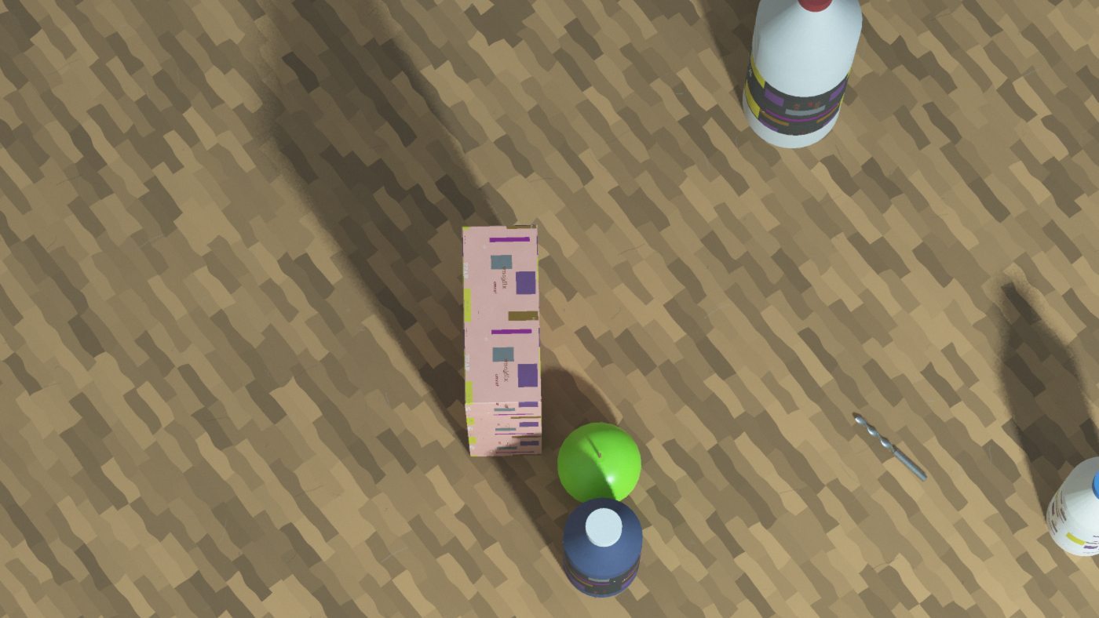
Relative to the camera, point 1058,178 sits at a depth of 3.20 metres.
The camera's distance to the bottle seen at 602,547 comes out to 2.98 metres.
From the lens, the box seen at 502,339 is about 2.95 metres away.
